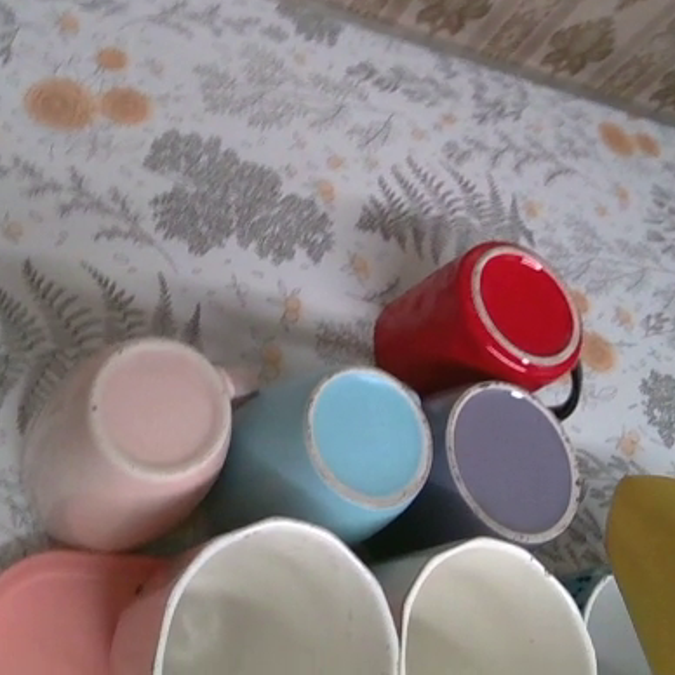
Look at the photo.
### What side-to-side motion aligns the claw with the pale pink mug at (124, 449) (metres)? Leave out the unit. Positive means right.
-0.047

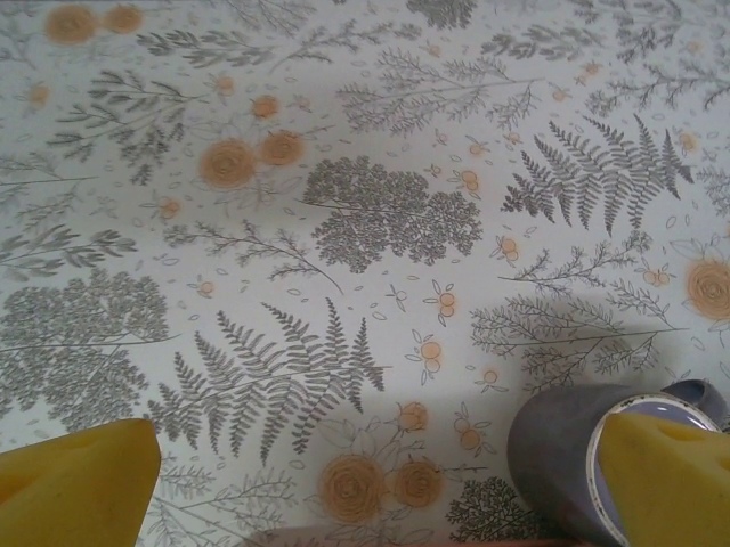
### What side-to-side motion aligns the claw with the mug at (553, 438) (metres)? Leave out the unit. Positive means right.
+0.095

